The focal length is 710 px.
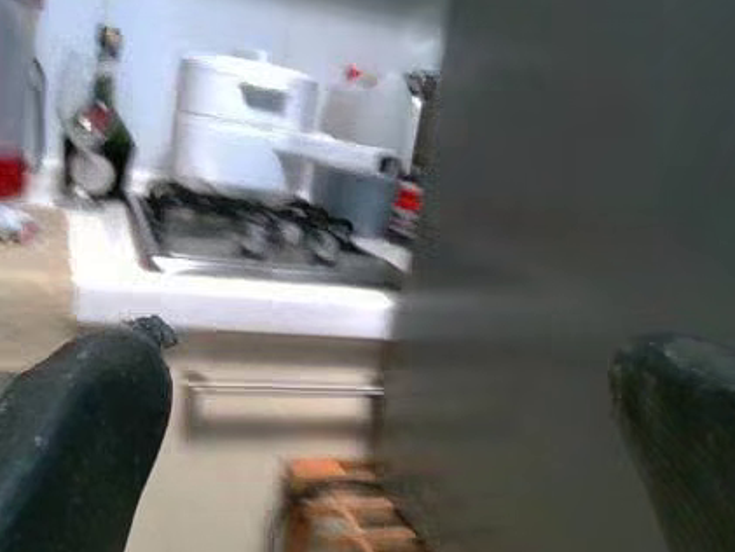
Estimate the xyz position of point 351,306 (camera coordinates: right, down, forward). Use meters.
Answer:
(-0.015, 0.028, 0.651)

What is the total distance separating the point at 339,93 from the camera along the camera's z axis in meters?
1.088

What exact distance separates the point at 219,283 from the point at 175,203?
29.3 centimetres

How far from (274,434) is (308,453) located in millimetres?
41

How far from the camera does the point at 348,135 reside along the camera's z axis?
1.052m

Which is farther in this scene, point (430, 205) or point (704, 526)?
point (430, 205)

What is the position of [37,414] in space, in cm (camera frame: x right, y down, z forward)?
(-3.3, 1.4, 6.8)

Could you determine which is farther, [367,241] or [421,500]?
[367,241]

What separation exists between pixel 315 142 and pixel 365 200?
152 mm

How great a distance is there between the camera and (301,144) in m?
0.901

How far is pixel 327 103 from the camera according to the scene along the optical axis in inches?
43.68

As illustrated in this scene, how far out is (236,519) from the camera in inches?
26.71

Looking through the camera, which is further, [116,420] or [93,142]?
[93,142]

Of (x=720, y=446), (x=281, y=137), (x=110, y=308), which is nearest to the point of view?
(x=720, y=446)

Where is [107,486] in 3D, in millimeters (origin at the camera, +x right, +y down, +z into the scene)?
(-28, 23, 75)

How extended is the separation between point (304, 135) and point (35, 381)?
0.856 m

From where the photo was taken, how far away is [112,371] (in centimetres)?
8.0

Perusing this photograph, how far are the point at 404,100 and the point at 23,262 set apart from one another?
24.29 inches

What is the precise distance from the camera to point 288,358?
652 millimetres

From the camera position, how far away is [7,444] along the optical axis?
0.064 metres

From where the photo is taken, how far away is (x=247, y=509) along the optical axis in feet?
2.228

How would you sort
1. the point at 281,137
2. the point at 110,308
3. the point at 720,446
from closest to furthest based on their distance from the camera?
1. the point at 720,446
2. the point at 110,308
3. the point at 281,137
